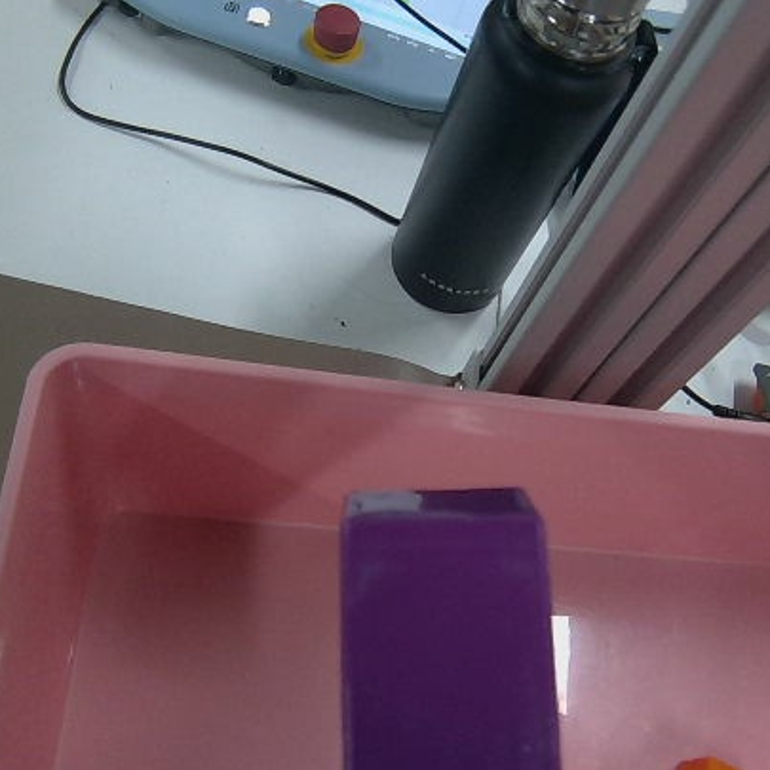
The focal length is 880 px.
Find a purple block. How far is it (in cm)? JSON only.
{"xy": [451, 727], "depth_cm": 13.0}
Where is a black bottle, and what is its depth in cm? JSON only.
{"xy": [554, 65], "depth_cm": 36.7}
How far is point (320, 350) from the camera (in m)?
0.369
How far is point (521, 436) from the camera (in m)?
0.272
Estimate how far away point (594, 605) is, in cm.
33.8
